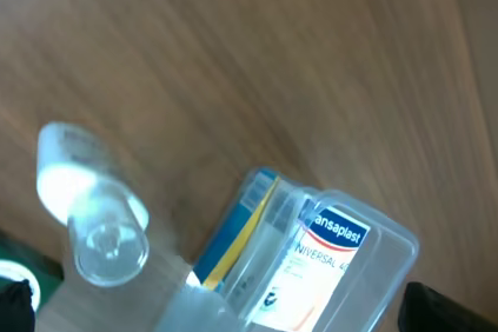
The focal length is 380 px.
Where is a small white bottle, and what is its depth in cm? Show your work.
Pixel: (88, 199)
Edge pixels: (57, 218), (124, 183)
Size in the image = √((124 − 57)² + (218 − 183)²) = 76 px
Actual size ≈ 3.6 cm
Distance = focal length × actual size ÷ size in the image = 380 × 3.6 ÷ 76 = 18.0 cm
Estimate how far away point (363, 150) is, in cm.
38.3
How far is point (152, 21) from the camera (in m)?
0.266
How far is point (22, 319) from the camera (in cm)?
9.0
